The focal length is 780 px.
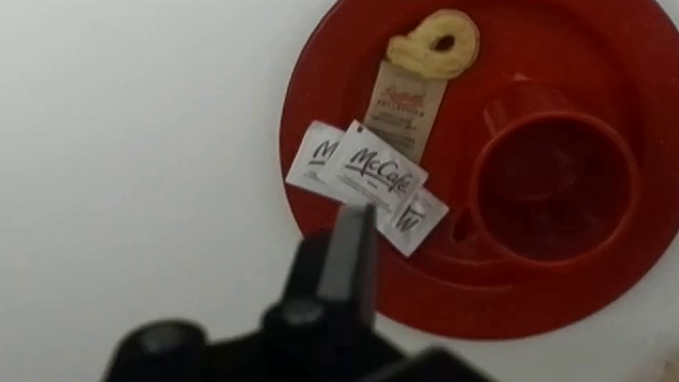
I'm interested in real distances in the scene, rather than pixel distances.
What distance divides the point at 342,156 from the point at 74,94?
17.1 centimetres

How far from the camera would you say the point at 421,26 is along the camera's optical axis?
446 mm

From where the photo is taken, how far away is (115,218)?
53.3 centimetres

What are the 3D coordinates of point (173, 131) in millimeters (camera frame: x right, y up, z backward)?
(-102, 38, -508)

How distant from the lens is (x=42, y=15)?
0.491m

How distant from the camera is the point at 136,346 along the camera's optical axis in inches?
4.42

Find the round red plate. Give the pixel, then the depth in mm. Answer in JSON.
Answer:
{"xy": [662, 86], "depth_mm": 442}

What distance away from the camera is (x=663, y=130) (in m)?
0.452

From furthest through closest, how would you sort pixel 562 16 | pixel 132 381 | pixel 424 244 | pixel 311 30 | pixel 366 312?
pixel 424 244, pixel 311 30, pixel 562 16, pixel 366 312, pixel 132 381

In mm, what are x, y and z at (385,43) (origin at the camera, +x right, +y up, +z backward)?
(28, 87, -458)

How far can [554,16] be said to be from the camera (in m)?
0.444

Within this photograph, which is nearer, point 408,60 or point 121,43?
point 408,60

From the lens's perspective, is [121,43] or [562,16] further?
[121,43]

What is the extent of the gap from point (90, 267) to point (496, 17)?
0.313m

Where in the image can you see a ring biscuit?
[447, 45]

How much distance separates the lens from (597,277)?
0.495 metres

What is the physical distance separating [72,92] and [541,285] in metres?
0.320

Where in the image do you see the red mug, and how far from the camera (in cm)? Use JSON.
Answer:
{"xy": [556, 192], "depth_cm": 47.9}

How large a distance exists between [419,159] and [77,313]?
0.845 ft

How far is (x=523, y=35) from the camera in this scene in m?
0.454
